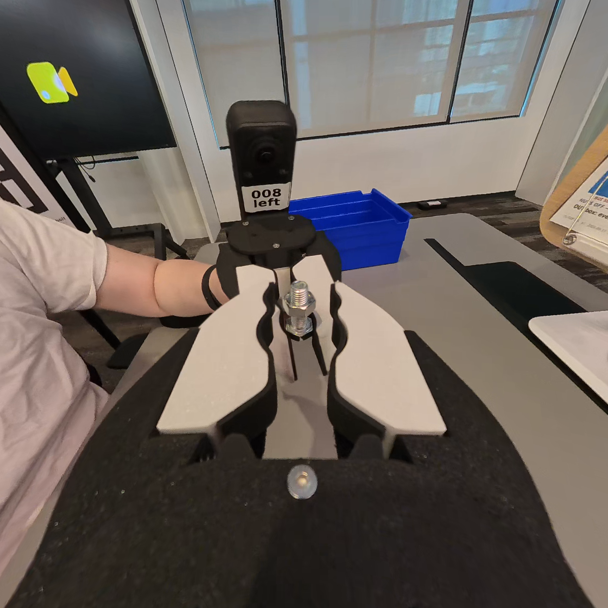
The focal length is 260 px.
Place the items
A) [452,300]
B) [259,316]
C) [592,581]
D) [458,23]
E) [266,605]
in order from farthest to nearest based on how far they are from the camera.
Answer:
[458,23], [452,300], [592,581], [259,316], [266,605]

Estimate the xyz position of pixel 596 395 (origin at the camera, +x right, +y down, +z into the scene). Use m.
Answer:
(0.325, 0.101, 0.283)

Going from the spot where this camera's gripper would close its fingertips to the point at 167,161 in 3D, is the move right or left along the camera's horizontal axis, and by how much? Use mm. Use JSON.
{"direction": "left", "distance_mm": 1228}

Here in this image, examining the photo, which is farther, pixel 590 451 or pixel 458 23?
pixel 458 23

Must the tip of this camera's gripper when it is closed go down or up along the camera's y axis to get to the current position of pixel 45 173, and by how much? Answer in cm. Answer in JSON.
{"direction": "up", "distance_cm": 28.5}

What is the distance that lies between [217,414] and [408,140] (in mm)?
3166

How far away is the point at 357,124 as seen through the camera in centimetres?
249.5

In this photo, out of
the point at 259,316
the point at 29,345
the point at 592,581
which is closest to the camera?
the point at 259,316

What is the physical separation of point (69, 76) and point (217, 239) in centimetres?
160.4

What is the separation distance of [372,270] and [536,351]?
28.5 cm

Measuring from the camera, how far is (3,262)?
0.282 m

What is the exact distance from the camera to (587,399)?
27.9 centimetres

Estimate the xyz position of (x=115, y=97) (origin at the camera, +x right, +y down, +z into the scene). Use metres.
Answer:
(-0.886, -0.972, 1.200)

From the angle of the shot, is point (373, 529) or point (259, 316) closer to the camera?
point (373, 529)

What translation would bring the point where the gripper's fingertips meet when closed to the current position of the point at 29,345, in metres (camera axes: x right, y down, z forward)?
(-0.313, 0.057, 0.148)

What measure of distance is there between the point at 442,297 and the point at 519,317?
0.107 m

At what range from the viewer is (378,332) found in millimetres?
92

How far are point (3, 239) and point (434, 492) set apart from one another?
0.444 meters

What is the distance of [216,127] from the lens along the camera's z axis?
7.906ft

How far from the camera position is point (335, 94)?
2344mm

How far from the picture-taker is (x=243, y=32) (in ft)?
6.763

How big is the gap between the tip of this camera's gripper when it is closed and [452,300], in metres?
0.381

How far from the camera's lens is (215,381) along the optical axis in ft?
0.239

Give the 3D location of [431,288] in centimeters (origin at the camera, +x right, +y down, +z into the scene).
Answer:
(23.1, -2.8, 46.3)

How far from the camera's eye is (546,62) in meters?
2.253

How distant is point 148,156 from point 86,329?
5.019 ft

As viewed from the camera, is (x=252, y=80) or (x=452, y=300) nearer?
(x=452, y=300)
